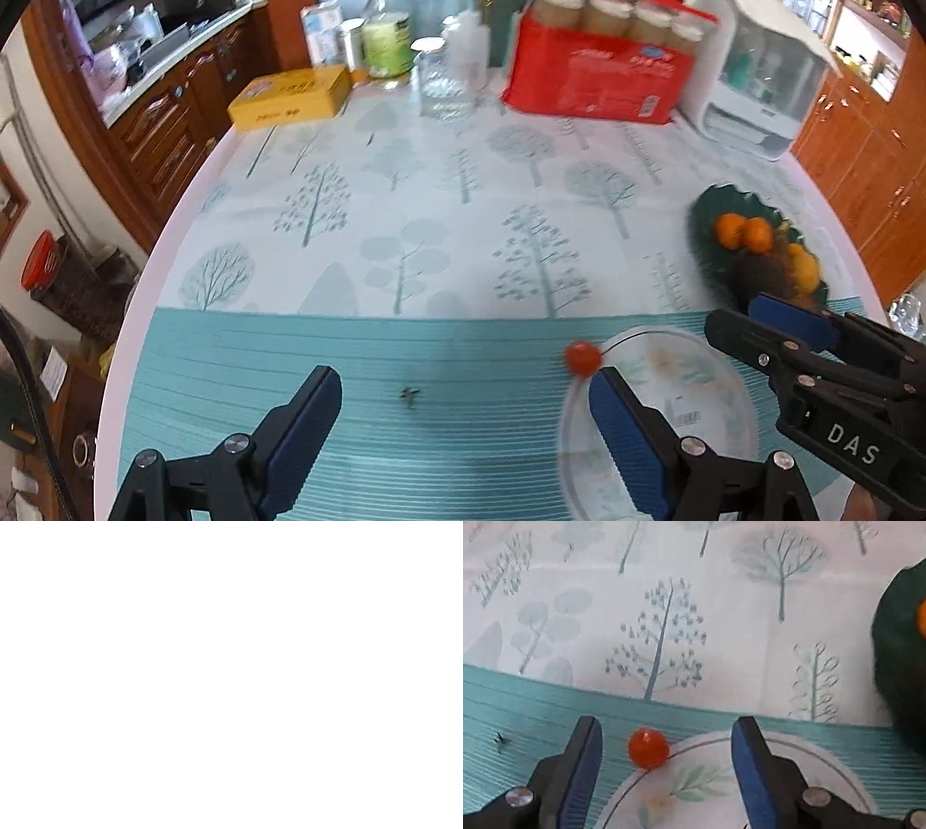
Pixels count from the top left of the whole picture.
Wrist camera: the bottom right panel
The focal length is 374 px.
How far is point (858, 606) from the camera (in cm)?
30.1
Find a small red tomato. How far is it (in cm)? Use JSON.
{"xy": [648, 747], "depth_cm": 24.3}
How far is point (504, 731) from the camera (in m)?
0.296
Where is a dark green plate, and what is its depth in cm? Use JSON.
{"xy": [903, 600], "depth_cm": 27.0}
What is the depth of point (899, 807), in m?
0.197
